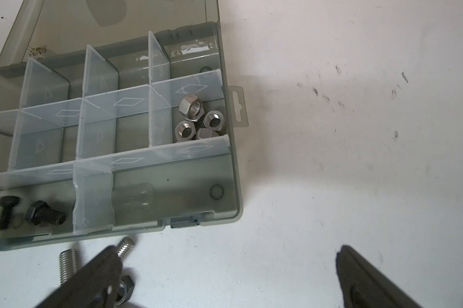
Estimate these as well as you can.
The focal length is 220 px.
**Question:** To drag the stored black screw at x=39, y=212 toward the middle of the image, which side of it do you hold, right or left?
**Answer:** Right.

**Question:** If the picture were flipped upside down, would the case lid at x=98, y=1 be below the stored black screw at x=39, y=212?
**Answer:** Yes.

